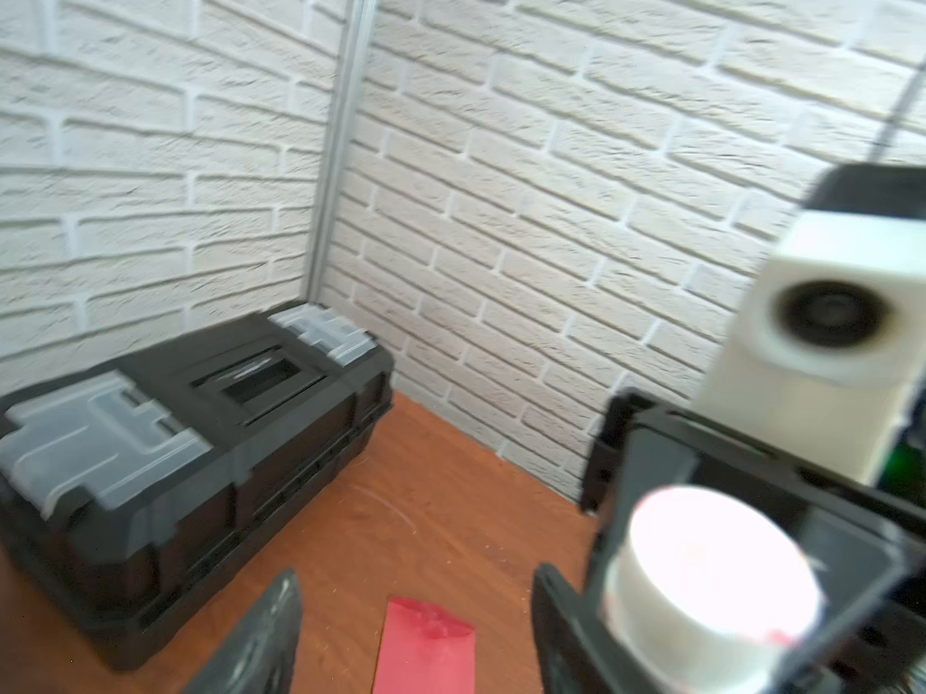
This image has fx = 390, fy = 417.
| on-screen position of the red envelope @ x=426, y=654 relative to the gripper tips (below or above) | below |
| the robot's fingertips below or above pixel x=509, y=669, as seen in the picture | above |
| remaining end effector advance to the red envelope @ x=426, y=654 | 7 inches |
